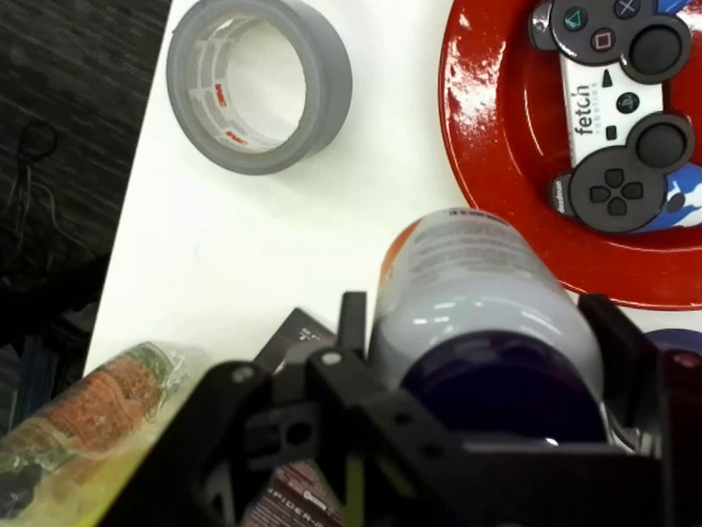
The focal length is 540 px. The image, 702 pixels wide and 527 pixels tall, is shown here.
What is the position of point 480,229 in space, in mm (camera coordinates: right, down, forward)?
(44, -12, 181)

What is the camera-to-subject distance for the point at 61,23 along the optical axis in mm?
1233

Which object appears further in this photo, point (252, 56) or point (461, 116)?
point (252, 56)

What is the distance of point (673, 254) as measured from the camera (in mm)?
309

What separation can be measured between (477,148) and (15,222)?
1492 mm

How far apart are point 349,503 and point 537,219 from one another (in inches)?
10.03

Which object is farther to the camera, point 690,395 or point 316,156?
point 316,156

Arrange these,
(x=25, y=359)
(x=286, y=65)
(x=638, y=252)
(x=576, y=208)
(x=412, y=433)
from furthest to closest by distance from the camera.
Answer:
(x=25, y=359)
(x=286, y=65)
(x=638, y=252)
(x=576, y=208)
(x=412, y=433)

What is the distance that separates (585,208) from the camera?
0.941ft

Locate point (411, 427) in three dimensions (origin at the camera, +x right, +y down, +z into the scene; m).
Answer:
(0.010, 0.028, 0.090)

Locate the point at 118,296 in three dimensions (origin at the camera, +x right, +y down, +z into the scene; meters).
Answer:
(-0.197, 0.028, 0.465)

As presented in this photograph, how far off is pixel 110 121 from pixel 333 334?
3.639 ft

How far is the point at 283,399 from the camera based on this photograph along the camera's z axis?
114mm

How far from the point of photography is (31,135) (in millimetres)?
1359

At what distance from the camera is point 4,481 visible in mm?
351

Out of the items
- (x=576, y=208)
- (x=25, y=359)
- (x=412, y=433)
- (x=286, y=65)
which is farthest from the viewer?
(x=25, y=359)

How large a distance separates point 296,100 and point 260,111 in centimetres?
2.7

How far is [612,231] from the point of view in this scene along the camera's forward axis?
0.935 ft

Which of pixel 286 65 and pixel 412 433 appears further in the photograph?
pixel 286 65

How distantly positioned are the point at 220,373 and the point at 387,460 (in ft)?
0.142

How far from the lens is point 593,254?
0.320 metres

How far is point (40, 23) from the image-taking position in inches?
49.16

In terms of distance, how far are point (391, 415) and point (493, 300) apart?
0.058m
